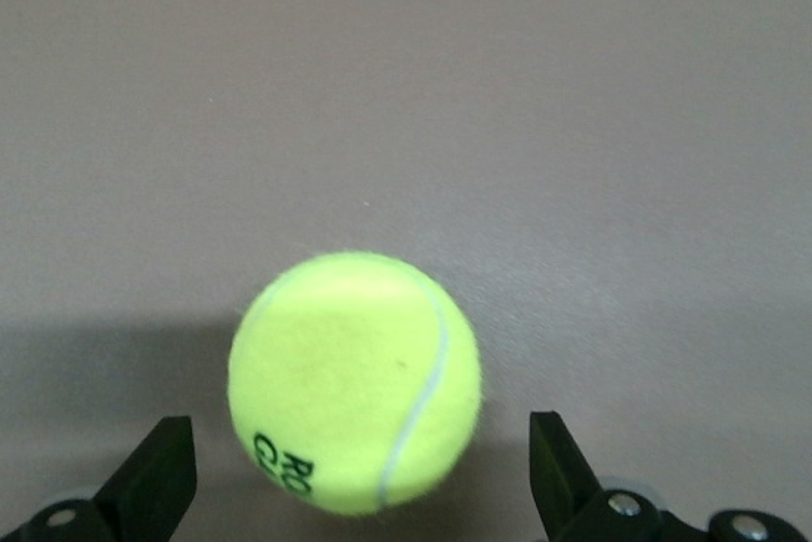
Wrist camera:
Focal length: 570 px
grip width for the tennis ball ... 2.5 inches
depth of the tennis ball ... 5.1 inches
